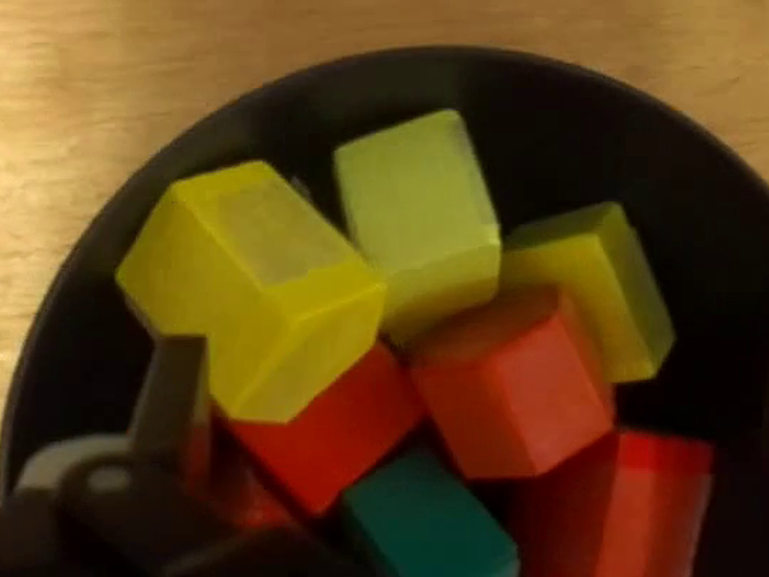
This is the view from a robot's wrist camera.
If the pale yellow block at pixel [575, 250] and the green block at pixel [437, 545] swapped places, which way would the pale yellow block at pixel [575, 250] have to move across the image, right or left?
left

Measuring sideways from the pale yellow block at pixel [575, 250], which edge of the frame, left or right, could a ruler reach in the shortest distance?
right

